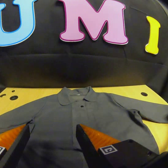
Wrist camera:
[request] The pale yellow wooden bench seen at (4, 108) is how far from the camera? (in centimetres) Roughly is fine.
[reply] 37
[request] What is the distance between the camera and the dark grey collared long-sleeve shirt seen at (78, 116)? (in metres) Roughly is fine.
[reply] 0.37
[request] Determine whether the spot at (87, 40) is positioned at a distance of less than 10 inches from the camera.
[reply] No.
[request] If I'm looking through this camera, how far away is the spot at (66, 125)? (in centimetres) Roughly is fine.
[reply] 32
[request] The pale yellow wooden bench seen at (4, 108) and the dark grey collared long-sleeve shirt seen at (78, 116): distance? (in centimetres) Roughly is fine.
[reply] 38
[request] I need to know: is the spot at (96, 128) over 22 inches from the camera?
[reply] No.
